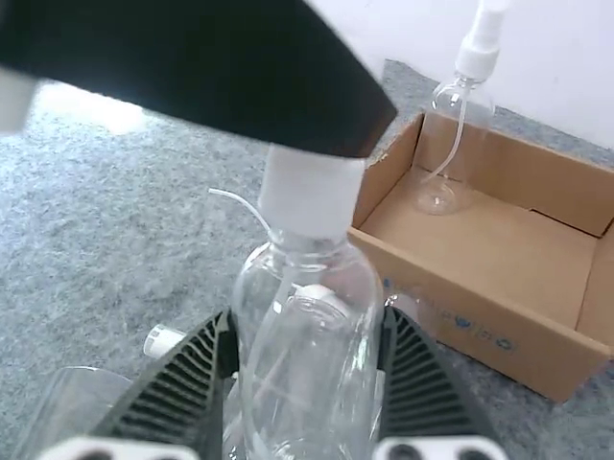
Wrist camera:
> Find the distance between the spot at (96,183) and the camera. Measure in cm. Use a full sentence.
The spot at (96,183) is at a depth of 33.0 centimeters.
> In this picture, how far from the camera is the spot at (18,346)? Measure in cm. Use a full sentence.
Relative to the camera, the spot at (18,346) sits at a depth of 24.0 centimeters.
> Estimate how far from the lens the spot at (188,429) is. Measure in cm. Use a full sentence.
The range from the camera to the spot at (188,429) is 8.6 centimeters.
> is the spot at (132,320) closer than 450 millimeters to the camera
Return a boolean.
true
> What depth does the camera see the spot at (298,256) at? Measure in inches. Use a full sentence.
The depth of the spot at (298,256) is 4.2 inches.
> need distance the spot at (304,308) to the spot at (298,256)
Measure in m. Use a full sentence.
A string stretched from the spot at (304,308) to the spot at (298,256) would measure 0.015 meters.
